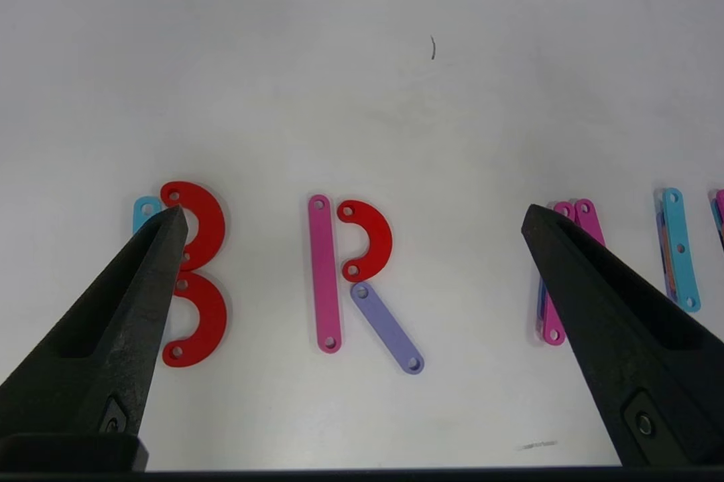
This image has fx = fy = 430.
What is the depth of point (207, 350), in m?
0.324
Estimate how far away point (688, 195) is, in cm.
43.2
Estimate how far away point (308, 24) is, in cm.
40.3
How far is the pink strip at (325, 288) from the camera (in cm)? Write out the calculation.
Physical span ≈ 13.0 cm
Edge pixels: (319, 194), (330, 353)
Span in the image = sqrt((330 - 319)^2 + (353 - 194)^2) = 159 px
Distance from the camera = focal length * physical span / span in the image = 430 * 13.0 / 159 = 35.2 cm
